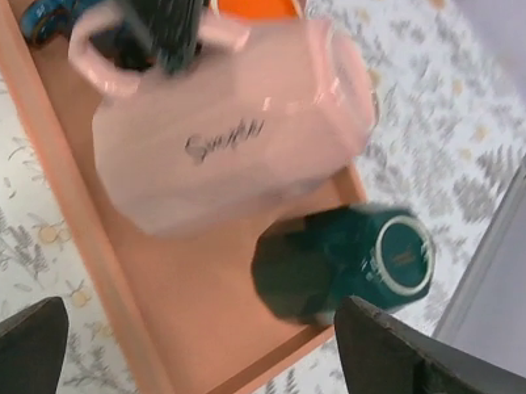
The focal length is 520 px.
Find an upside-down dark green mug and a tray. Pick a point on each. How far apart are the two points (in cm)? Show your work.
Upside-down dark green mug: at (343, 267), depth ≈ 31.2 cm
Tray: at (41, 122), depth ≈ 32.4 cm
Difference in the image plane ≈ 20.8 cm
Depth difference = 32.4 - 31.2 = 1.2 cm
Straight-line distance = √(difference in the image plane² + depth difference²) = √(20.8² + 1.2²) = 20.8 cm
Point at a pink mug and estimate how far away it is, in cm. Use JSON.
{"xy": [224, 135], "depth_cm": 20.5}
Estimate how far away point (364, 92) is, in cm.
20.9
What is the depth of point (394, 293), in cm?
30.3
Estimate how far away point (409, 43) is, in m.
0.542
